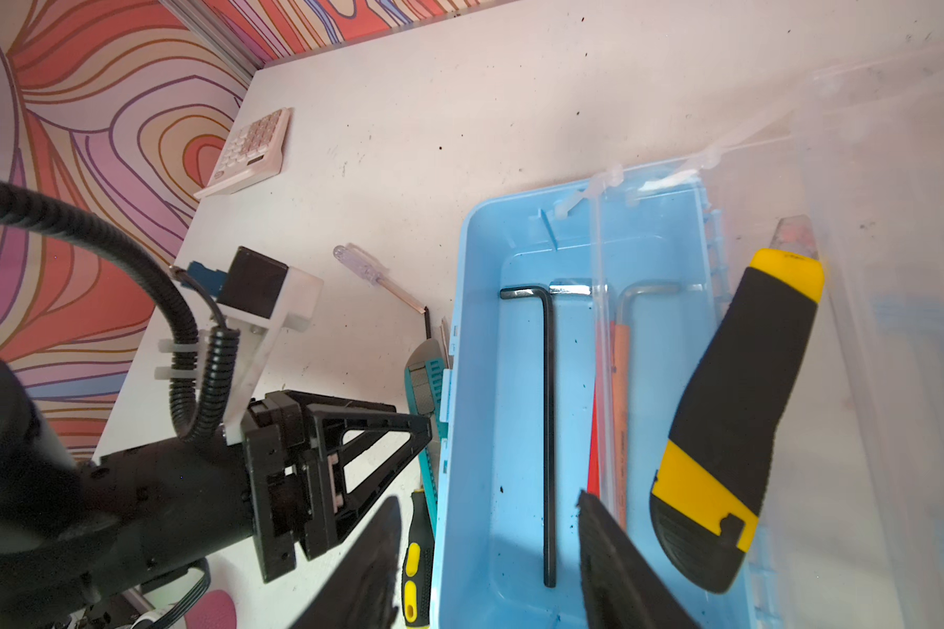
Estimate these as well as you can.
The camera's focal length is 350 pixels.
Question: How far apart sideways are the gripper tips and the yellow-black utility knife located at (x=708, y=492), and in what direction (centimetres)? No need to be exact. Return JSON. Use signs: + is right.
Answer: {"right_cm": 10}

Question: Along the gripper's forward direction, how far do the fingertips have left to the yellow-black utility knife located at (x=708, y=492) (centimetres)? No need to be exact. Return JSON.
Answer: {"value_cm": 4}

